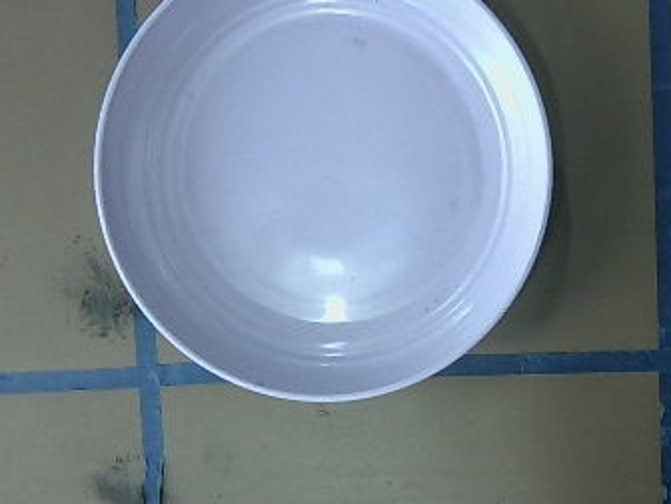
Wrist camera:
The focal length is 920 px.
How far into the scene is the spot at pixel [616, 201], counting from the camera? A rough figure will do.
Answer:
Approx. 40 cm
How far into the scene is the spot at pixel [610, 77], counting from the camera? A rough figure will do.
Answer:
Approx. 40 cm
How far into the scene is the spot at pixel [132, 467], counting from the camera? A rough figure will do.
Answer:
Approx. 45 cm
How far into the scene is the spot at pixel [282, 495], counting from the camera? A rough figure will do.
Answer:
Approx. 44 cm
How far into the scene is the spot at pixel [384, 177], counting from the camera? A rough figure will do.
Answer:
Approx. 42 cm
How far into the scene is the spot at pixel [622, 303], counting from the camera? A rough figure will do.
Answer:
Approx. 40 cm
